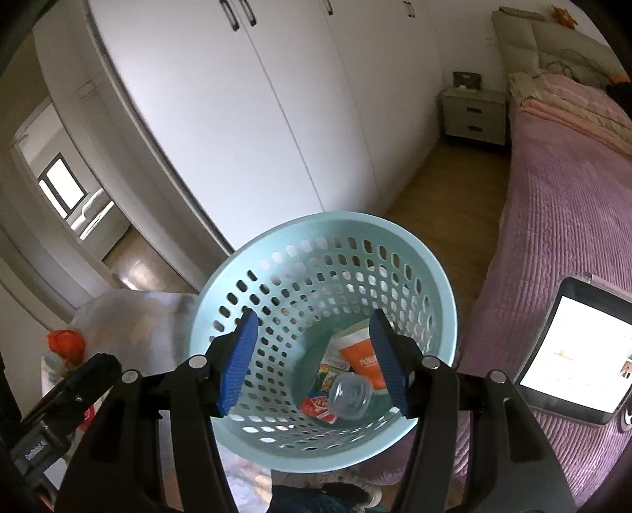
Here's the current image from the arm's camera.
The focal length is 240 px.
Find the distance between the nightstand at pixel <474, 115> and the camera. I need it in m.
Answer: 1.196
How far away from the viewer does point <192, 229> sit (m)?
Answer: 1.057
Distance of point <341, 309> from the lens (m)?
Answer: 0.367
Depth-wise, point <403, 223> or point <500, 376>: which comes first?
Answer: point <500, 376>
Depth to point <417, 184>, please. I need it in m.
Answer: 1.350
Estimate depth: point <383, 334>. I need it in m.
Answer: 0.097
